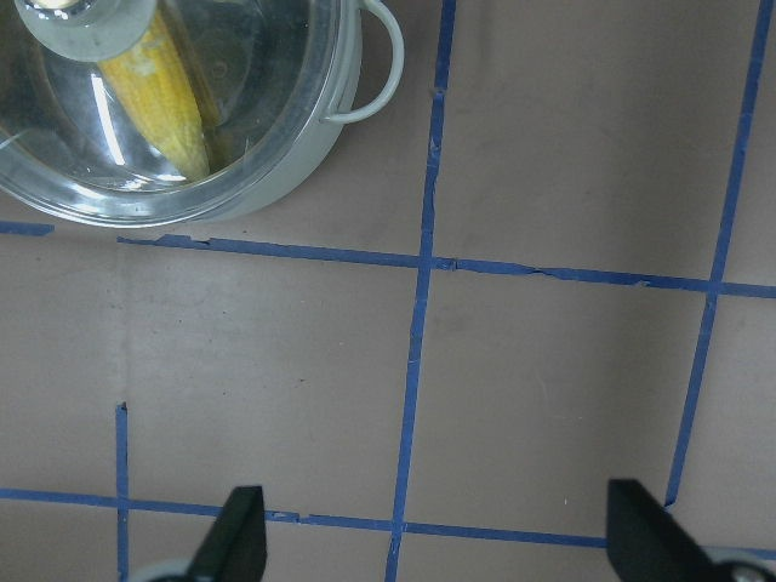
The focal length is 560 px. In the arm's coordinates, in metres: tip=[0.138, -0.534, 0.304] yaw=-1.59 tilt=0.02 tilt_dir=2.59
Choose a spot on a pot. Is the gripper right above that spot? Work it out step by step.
Pot: at (286, 181)
Going straight down, the gripper lands at: (409, 313)
Gap right in the image ≈ -0.079 m
Gap up in the image ≈ 0.104 m
Image right, in the arm's axes = (cos(yaw), sin(yaw)) = (cos(-1.59), sin(-1.59)) = (-0.019, -1.000)
Image up, in the arm's axes = (-sin(yaw), cos(yaw)) = (1.000, -0.019)
Move = gap right × image right + gap up × image up = -0.079 × (-0.019, -1.000) + 0.104 × (1.000, -0.019) = (0.106, 0.077) m
Goal = tip + move = (0.138, -0.534) + (0.106, 0.077) = (0.244, -0.457) m
Distance to move = √(0.106² + 0.077²) = 0.131 m
Lined up (within 0.02 m)? 0.131 ≥ 0.02, so no
